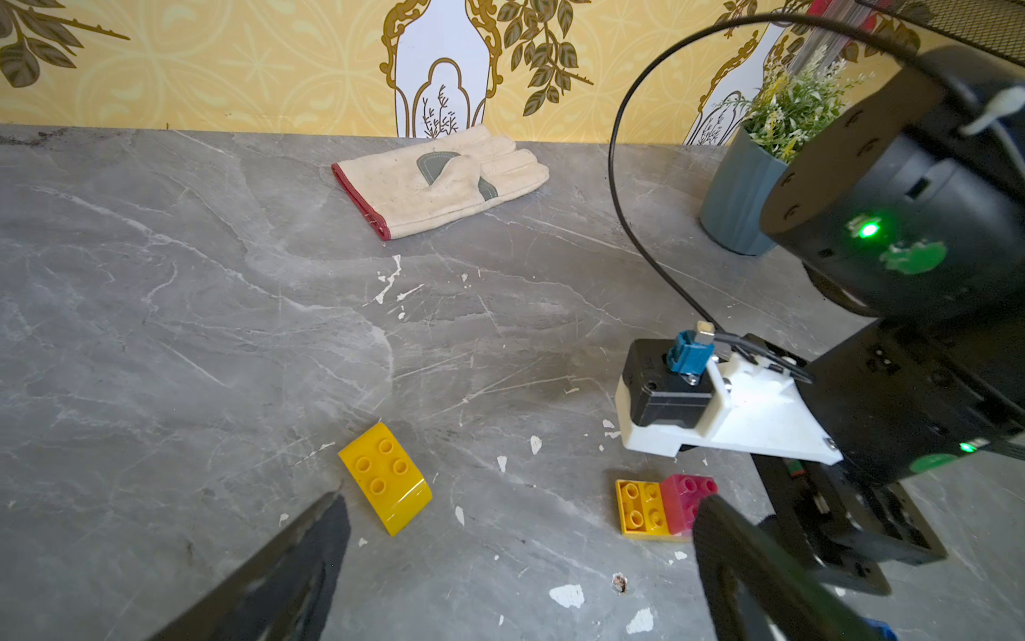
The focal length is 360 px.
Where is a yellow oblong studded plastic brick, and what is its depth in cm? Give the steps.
Pixel: (389, 479)
Edges: (360, 436), (414, 516)
Size in the image = √((414 - 360)² + (516 - 436)²) = 97 px
Real size ≈ 6.0 cm
Distance from the camera = focal length × real size / size in the image = 360 × 6.0 / 97 = 22.3 cm
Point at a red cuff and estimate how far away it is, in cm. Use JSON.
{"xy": [375, 219], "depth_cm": 37.2}
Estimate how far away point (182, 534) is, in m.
0.205
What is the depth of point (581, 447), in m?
0.284
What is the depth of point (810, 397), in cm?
17.4
